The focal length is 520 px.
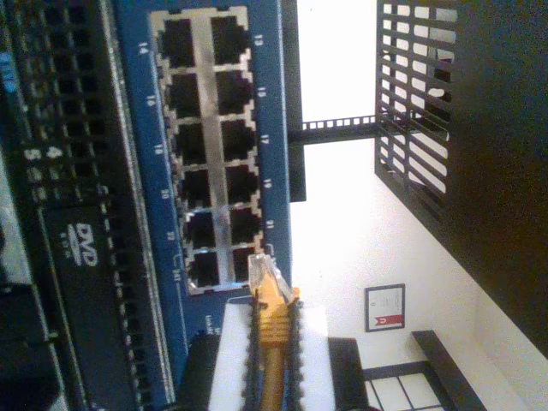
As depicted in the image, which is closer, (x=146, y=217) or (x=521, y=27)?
(x=146, y=217)

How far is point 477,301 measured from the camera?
3155mm

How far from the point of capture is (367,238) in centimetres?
304.7

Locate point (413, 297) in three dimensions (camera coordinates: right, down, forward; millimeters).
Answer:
(796, 559, 3120)

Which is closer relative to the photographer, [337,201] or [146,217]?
[146,217]

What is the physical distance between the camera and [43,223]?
14.3cm

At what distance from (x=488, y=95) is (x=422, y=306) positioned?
2.970 meters

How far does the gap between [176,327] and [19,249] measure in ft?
0.181

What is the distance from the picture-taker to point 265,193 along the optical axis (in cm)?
16.1

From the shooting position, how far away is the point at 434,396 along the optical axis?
3.084 metres

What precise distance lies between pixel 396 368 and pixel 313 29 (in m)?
2.007

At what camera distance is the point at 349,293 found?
3108 mm

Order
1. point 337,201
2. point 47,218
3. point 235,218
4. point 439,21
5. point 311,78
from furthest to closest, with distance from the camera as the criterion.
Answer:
1. point 337,201
2. point 311,78
3. point 439,21
4. point 235,218
5. point 47,218

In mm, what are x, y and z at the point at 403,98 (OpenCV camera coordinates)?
(118, -101, 502)

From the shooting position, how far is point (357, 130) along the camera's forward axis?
87.5 centimetres

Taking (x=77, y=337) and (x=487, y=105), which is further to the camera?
(x=487, y=105)

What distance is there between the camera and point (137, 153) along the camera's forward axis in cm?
15.0

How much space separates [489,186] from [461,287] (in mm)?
2976

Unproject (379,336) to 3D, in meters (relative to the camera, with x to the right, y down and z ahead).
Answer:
(0.599, 0.804, 3.160)

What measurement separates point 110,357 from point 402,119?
407 mm

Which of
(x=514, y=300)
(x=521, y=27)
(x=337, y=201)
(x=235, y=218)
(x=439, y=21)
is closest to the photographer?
(x=235, y=218)

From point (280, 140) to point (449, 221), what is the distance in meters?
0.289

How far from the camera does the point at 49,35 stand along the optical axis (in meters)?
0.126
